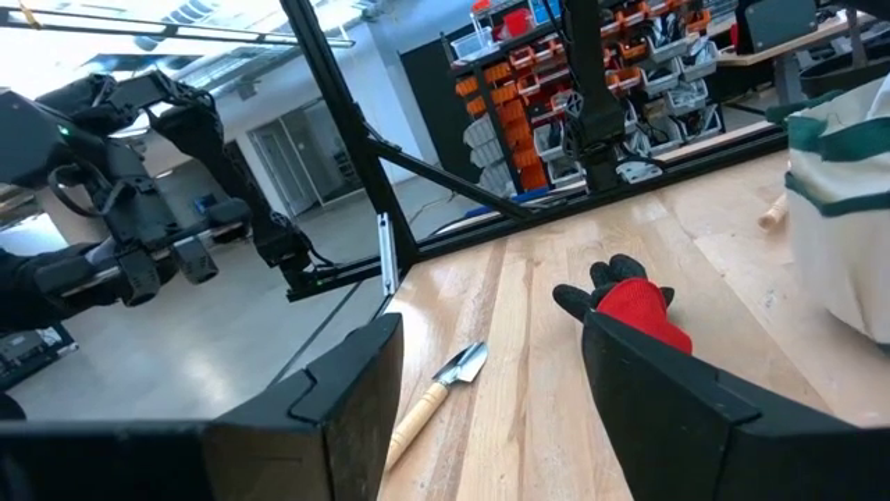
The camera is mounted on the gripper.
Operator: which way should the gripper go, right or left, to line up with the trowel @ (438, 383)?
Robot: left
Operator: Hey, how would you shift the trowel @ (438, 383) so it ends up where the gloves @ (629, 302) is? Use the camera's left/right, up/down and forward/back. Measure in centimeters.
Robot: right 13.9 / up 8.7 / back 9.8
